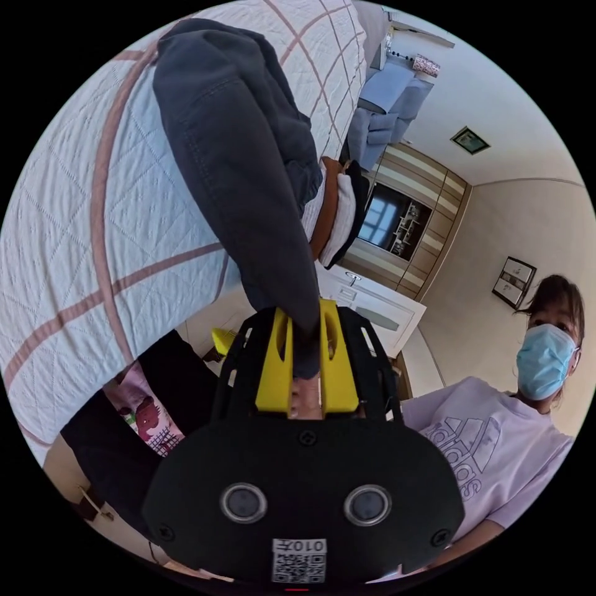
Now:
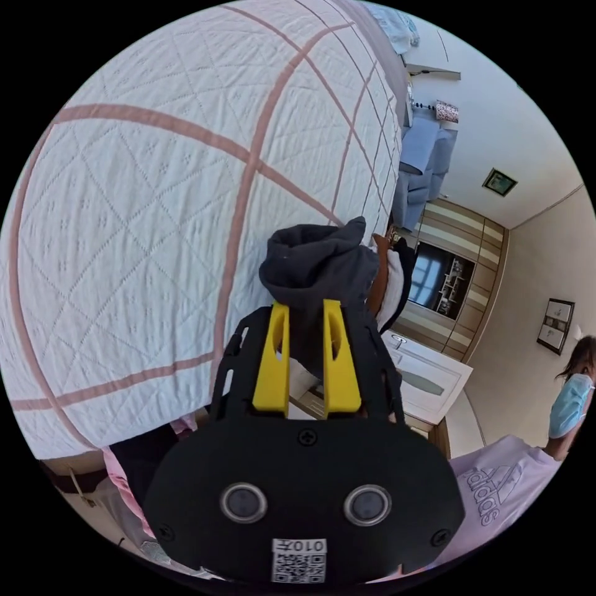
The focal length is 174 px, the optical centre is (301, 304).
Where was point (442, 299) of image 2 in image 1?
[397, 240]
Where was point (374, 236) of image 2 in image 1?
[323, 158]
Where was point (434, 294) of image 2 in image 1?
[388, 236]
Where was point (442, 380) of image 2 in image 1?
[397, 316]
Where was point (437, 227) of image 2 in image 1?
[396, 170]
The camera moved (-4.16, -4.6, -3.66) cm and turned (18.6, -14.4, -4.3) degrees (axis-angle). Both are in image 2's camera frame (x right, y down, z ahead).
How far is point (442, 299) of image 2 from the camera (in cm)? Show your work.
In image 1: (397, 240)
Lens distortion: too large to triangulate
Depth by eye ≈ 276.6 cm
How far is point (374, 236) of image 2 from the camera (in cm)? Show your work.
In image 1: (323, 158)
Lens distortion: too large to triangulate
Depth by eye ≈ 49.0 cm
